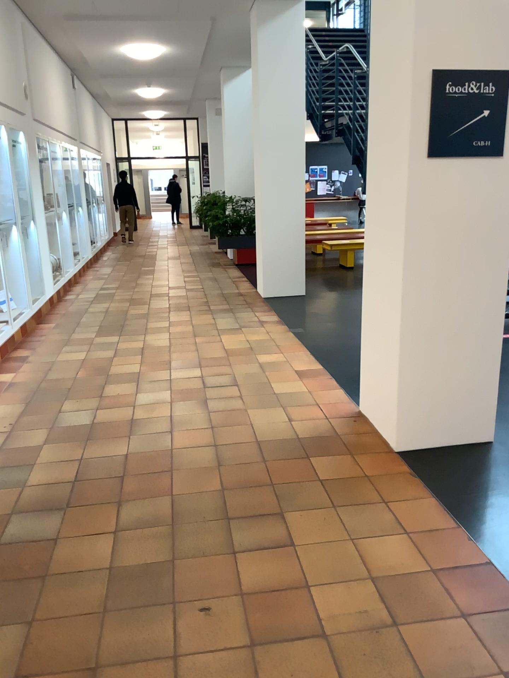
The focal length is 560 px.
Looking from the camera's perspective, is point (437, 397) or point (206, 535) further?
point (437, 397)

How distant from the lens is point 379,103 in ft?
9.68

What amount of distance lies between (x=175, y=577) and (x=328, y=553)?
63cm

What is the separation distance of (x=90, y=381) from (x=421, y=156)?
302cm

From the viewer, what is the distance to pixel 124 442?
3377 mm

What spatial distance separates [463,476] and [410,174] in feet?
5.12

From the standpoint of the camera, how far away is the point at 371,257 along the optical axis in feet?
10.8

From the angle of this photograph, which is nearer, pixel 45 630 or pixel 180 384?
pixel 45 630

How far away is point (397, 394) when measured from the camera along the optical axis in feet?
10.2

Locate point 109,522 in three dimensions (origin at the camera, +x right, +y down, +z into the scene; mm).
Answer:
(-665, 875, 2580)

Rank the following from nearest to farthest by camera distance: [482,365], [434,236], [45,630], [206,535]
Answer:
[45,630], [206,535], [434,236], [482,365]

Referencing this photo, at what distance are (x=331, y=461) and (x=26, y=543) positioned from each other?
1575 millimetres

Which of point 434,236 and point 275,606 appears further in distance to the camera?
point 434,236

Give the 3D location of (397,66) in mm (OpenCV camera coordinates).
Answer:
(724, -1332, 2814)

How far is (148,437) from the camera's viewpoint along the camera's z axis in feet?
11.3

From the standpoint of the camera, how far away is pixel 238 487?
2848 millimetres

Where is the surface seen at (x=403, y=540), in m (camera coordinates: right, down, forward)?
(0.64, 0.89, 2.39)

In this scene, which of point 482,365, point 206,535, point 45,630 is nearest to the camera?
point 45,630

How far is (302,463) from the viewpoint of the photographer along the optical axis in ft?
10.1

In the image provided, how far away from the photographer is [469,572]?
218 cm

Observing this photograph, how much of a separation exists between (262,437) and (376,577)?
134 cm

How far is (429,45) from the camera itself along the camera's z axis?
271cm

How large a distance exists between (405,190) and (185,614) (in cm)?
218
